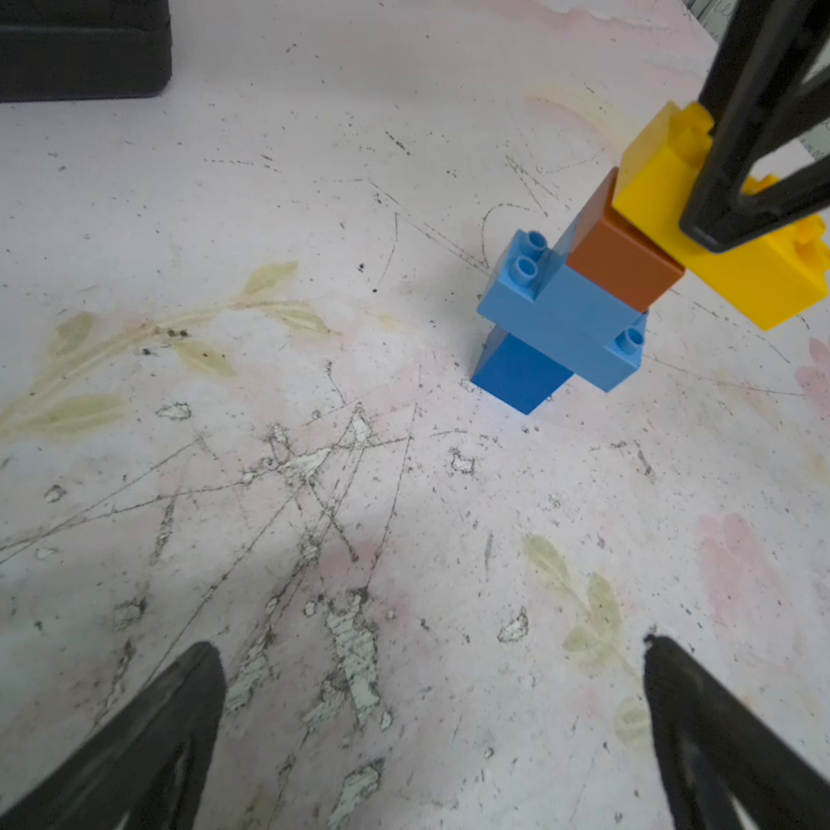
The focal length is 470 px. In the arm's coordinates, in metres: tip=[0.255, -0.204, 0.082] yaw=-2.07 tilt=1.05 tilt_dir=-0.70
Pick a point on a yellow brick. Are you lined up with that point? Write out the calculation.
Yellow brick: at (734, 280)
Spot straight below the gripper: (363, 681)
Gap right in the image ≈ 0.082 m
Gap up in the image ≈ 0.095 m
Image right, in the arm's axes = (cos(yaw), sin(yaw)) = (cos(-2.07), sin(-2.07)) = (-0.479, -0.878)
Image up, in the arm's axes = (-sin(yaw), cos(yaw)) = (0.878, -0.479)
Move = gap right × image right + gap up × image up = 0.082 × (-0.479, -0.878) + 0.095 × (0.878, -0.479) = (0.044, -0.118) m
New position = tip + move = (0.255, -0.204) + (0.044, -0.118) = (0.299, -0.322) m
Length of the move = √(0.044² + (-0.118)²) = 0.126 m
Lined up (within 0.02 m)? 0.126 ≥ 0.02, so no
